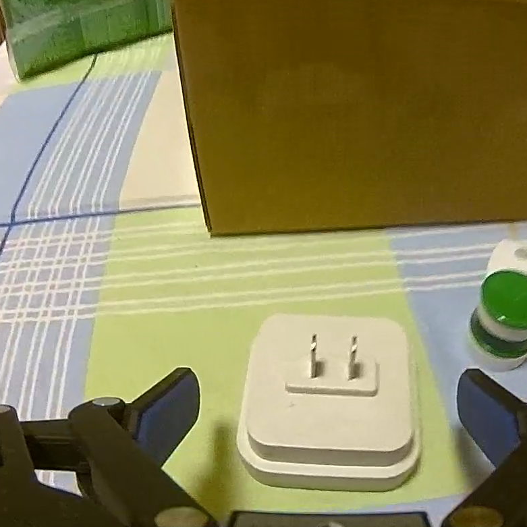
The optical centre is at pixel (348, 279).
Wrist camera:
Identify the white plug adapter and give its position relative to the camera as x, y, z in inches, using the axes x right, y down, z forward.
(0.0, 2.0, 6.3)

